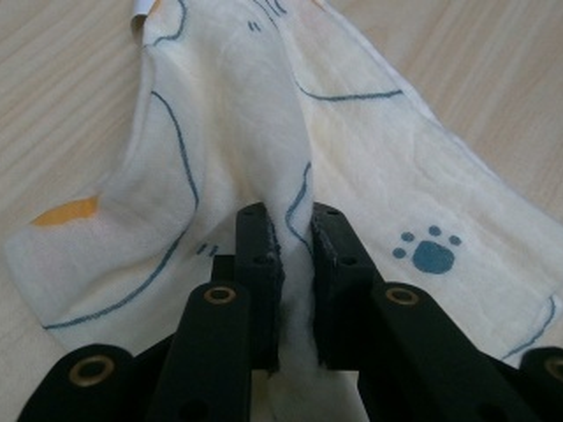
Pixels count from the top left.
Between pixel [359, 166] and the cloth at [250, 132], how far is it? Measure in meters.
0.029 meters.
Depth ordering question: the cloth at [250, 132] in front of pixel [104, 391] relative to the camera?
No.
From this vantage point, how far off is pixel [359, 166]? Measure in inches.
3.8 inches.
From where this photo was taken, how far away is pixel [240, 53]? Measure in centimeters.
9.4 centimeters.
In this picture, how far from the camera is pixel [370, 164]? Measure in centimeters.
9.7 centimeters.
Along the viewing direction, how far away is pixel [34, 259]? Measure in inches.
3.3 inches.
